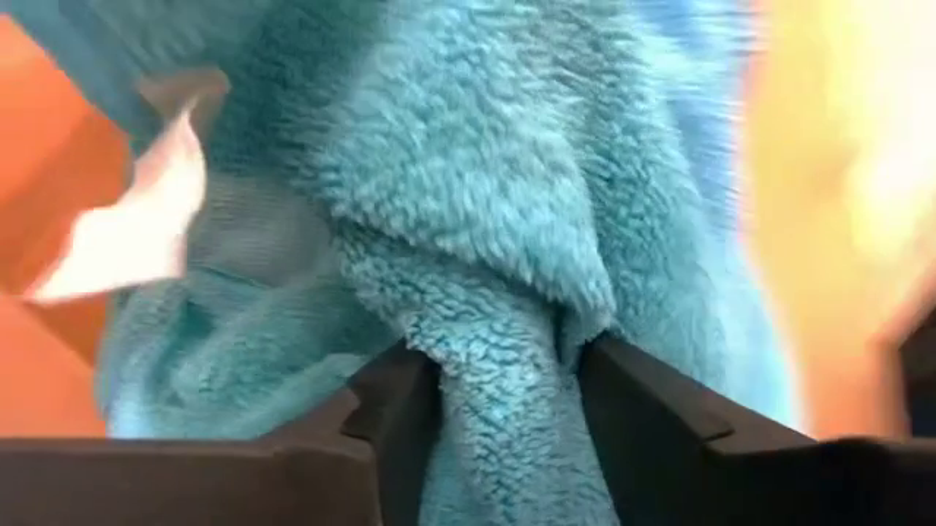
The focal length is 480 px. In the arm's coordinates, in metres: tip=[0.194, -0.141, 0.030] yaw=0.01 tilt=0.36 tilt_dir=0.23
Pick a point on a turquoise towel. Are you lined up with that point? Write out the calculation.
Turquoise towel: at (497, 424)
Going straight down, the gripper lands at: (515, 349)
Offset right in the image ≈ -0.013 m
Offset up in the image ≈ -0.003 m
Image right, in the arm's axes = (cos(yaw), sin(yaw)) = (cos(0.01), sin(0.01)) = (1.000, 0.010)
Image up, in the arm's axes = (-sin(yaw), cos(yaw)) = (-0.010, 1.000)
Move = offset right × image right + offset up × image up = -0.013 × (1.000, 0.010) + (-0.003) × (-0.010, 1.000) = (-0.013, -0.003) m
New position = tip + move = (0.194, -0.141) + (-0.013, -0.003) = (0.181, -0.144) m
Length of the move = √((-0.013)² + (-0.003)²) = 0.013 m
Lined up (within 0.02 m)? 0.013 < 0.02, so yes
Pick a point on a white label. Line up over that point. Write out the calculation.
White label: at (139, 219)
Going straight down, the gripper lands at: (515, 349)
Offset right in the image ≈ -0.079 m
Offset up in the image ≈ 0.031 m
Image right, in the arm's axes = (cos(yaw), sin(yaw)) = (cos(0.01), sin(0.01)) = (1.000, 0.010)
Image up, in the arm's axes = (-sin(yaw), cos(yaw)) = (-0.010, 1.000)
Move = offset right × image right + offset up × image up = -0.079 × (1.000, 0.010) + 0.031 × (-0.010, 1.000) = (-0.079, 0.030) m
New position = tip + move = (0.194, -0.141) + (-0.079, 0.030) = (0.115, -0.111) m
Length of the move = √((-0.079)² + 0.030²) = 0.085 m
Already lined up (within 0.02 m)? 0.085 ≥ 0.02, so no
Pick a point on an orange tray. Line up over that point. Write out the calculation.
Orange tray: at (43, 190)
Going straight down, the gripper lands at: (515, 349)
Offset right in the image ≈ -0.098 m
Offset up in the image ≈ 0.037 m
Image right, in the arm's axes = (cos(yaw), sin(yaw)) = (cos(0.01), sin(0.01)) = (1.000, 0.010)
Image up, in the arm's axes = (-sin(yaw), cos(yaw)) = (-0.010, 1.000)
Move = offset right × image right + offset up × image up = -0.098 × (1.000, 0.010) + 0.037 × (-0.010, 1.000) = (-0.098, 0.036) m
New position = tip + move = (0.194, -0.141) + (-0.098, 0.036) = (0.096, -0.105) m
Length of the move = √((-0.098)² + 0.036²) = 0.104 m
Already lined up (within 0.02 m)? 0.104 ≥ 0.02, so no
